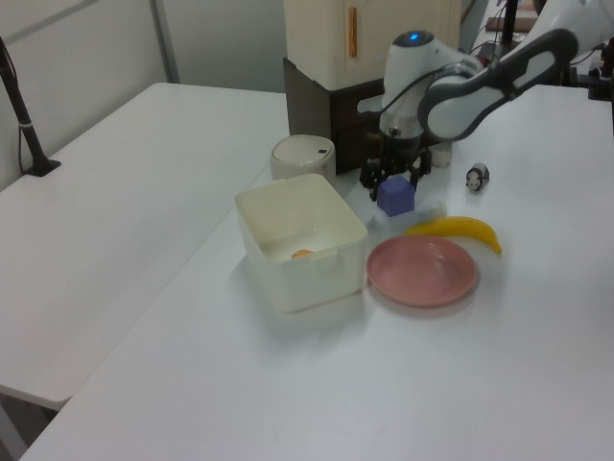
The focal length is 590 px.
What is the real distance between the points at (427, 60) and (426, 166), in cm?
26.3
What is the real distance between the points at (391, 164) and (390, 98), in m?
0.154
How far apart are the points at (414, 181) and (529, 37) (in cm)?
40.9
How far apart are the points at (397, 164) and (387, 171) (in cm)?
2.5
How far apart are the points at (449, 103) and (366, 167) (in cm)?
27.0
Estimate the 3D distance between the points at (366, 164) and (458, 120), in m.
0.257
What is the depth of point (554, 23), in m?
0.856
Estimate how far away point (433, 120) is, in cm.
95.5
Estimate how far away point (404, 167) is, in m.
1.185
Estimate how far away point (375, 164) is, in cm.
116.3
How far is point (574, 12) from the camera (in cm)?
84.9
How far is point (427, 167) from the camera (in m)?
1.205
